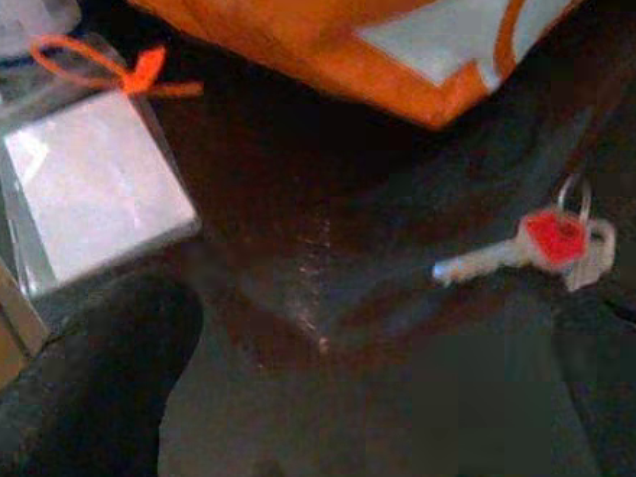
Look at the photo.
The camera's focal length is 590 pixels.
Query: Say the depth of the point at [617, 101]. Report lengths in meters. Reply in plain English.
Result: From the viewpoint of this photo, the point at [617, 101] is 0.238 meters away.
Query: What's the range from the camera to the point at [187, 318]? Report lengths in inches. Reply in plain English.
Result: The point at [187, 318] has a depth from the camera of 3.7 inches.
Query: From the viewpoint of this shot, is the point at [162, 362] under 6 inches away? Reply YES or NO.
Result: YES
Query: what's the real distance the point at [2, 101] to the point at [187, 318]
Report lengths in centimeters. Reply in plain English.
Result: distance from the point at [2, 101] to the point at [187, 318] is roughly 20.8 centimeters
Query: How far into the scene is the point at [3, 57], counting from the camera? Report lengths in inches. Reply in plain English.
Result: The point at [3, 57] lies at roughly 10.0 inches from the camera.
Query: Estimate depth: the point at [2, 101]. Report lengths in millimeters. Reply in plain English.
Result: The camera sees the point at [2, 101] at a depth of 251 millimeters.
